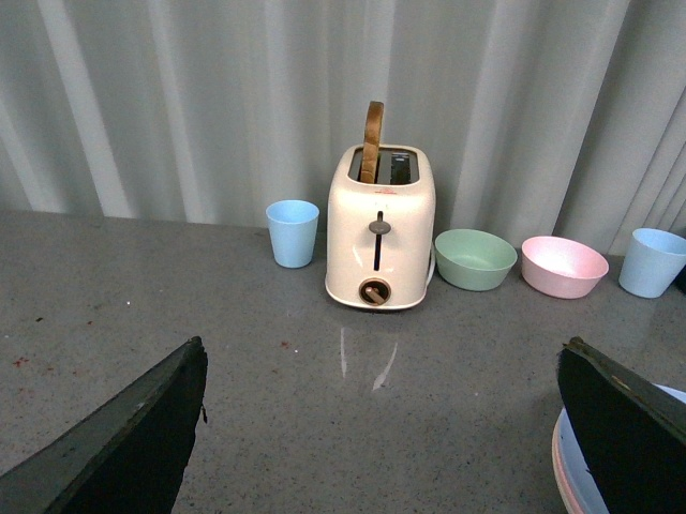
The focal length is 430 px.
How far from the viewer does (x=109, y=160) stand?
73.0 cm

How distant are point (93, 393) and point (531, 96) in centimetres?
68.4

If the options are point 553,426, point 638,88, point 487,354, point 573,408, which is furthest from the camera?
point 638,88

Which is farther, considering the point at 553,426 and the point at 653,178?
the point at 653,178

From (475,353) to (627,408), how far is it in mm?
449

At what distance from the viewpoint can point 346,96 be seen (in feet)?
2.15

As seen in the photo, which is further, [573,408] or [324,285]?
[324,285]

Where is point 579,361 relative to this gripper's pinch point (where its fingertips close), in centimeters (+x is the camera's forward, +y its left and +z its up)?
(-0.9, -4.3, 0.0)

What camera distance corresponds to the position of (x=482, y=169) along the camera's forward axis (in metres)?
0.68

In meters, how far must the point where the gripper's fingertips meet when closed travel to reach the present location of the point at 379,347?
0.42

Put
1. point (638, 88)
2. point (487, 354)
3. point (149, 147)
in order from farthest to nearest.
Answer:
point (149, 147) → point (638, 88) → point (487, 354)

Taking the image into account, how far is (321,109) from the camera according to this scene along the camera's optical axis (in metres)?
0.68

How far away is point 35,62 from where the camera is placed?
68.5 centimetres

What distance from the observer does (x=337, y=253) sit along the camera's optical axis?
1.744 feet

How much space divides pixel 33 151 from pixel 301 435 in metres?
0.71

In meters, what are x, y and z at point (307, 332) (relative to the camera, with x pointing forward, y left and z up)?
(0.535, 0.044, -0.086)

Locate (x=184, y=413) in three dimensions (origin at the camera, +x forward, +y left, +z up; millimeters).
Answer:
(86, 32, -31)

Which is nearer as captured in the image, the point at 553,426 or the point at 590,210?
the point at 553,426

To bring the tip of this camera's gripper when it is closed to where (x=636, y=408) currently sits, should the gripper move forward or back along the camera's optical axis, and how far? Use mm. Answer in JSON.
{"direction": "back", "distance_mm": 25}

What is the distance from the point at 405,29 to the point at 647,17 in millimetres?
309

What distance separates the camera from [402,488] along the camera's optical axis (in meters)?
0.36

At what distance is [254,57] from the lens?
0.62 m

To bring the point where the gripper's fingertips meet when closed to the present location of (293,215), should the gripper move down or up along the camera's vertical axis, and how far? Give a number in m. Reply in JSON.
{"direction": "up", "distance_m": 0.097}

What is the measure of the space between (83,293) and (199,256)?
0.565 ft

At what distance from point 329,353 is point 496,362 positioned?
0.20 meters

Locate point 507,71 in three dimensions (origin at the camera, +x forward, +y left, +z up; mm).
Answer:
(599, -232, 271)

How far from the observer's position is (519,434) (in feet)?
1.35
